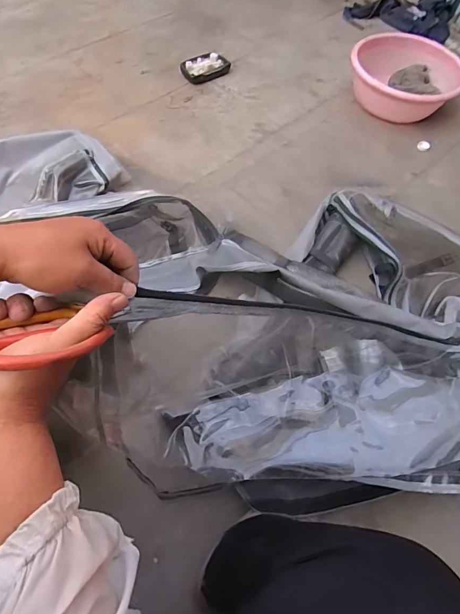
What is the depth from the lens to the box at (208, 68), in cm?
134.6
